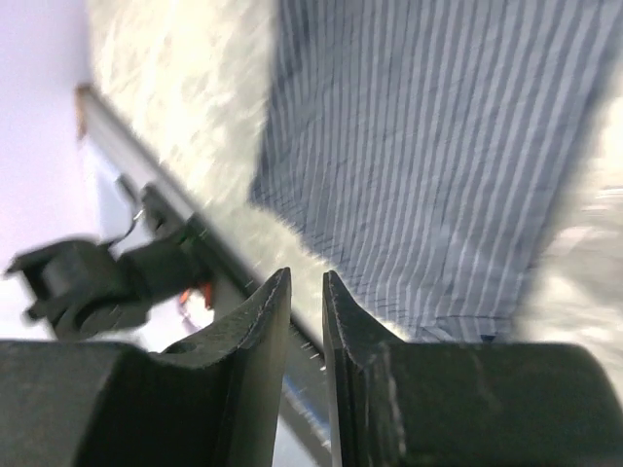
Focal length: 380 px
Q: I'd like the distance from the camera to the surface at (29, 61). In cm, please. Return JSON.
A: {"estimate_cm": 45.0}
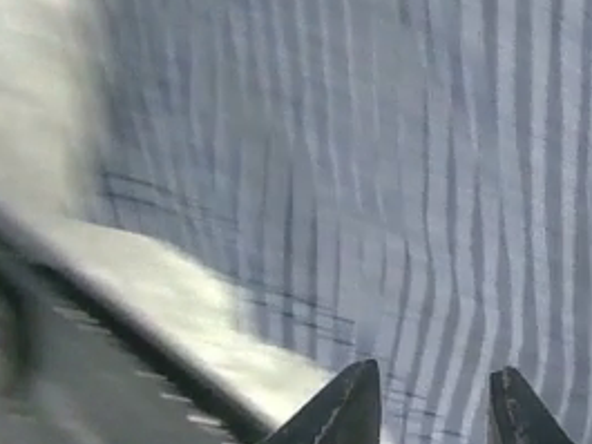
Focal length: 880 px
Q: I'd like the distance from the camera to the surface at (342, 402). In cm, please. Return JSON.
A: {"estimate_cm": 12.3}
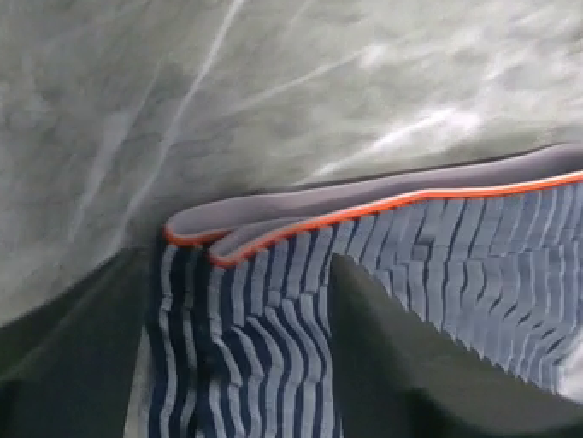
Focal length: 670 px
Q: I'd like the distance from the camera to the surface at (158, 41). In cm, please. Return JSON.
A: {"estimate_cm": 15.1}
